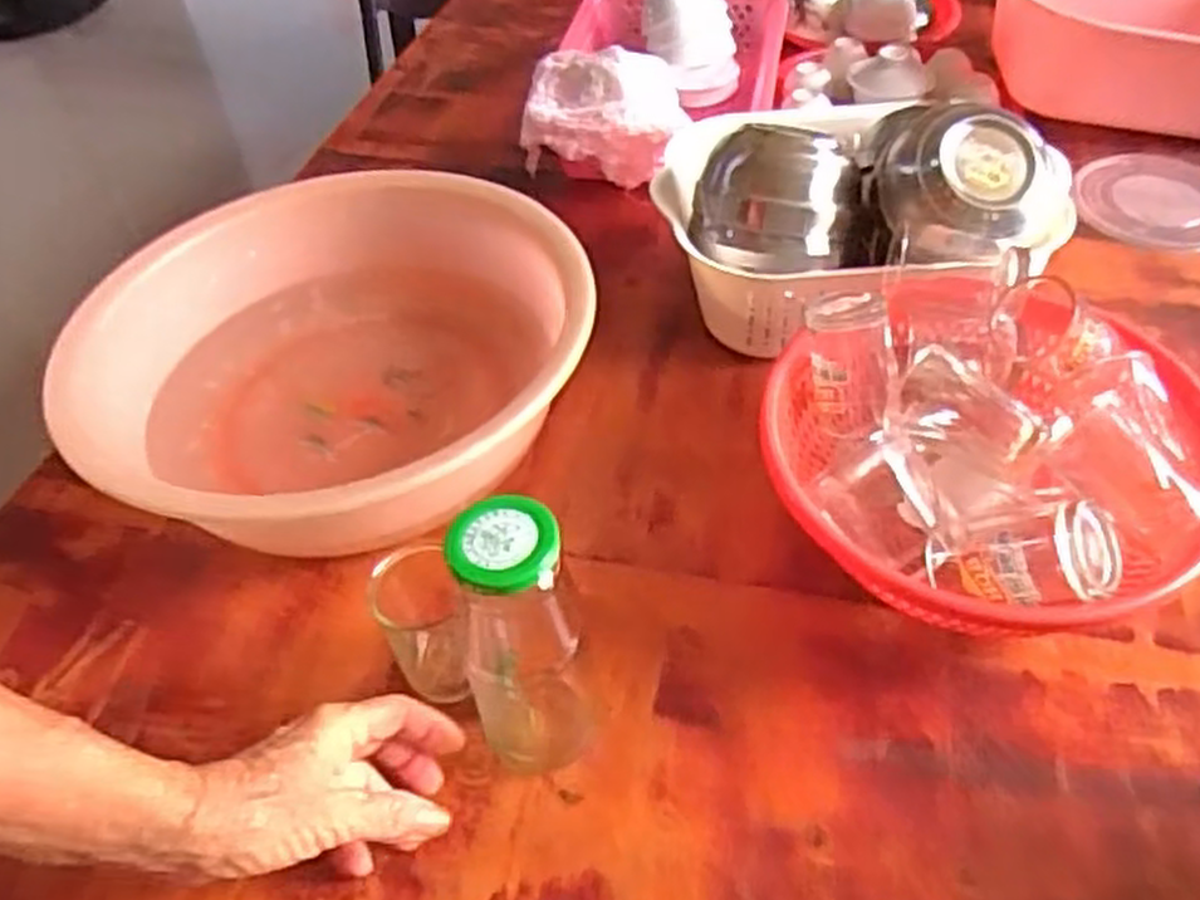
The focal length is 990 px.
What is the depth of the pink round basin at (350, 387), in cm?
67.6
